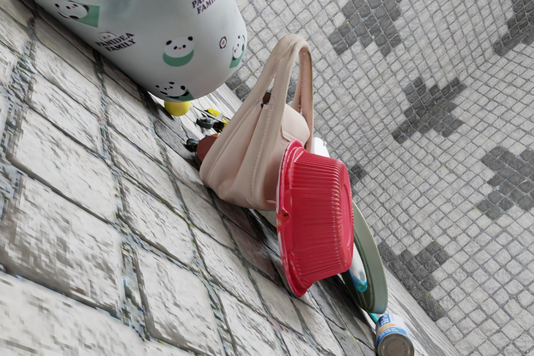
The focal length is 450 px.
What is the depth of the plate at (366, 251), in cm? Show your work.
Edges: (353, 203), (380, 314)
Physical size ≈ 20.6 cm
Size in pixels = √((380 - 353)² + (314 - 203)²) = 114 px
Depth = focal length · physical size / size in pixels = 450 · 20.6 / 114 = 81.3 cm
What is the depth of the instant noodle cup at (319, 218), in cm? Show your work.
Edges: (299, 141), (298, 296)
Physical size ≈ 19.0 cm
Size in pixels = √((299 - 298)² + (296 - 141)²) = 155 px
Depth = focal length · physical size / size in pixels = 450 · 19.0 / 155 = 55.2 cm
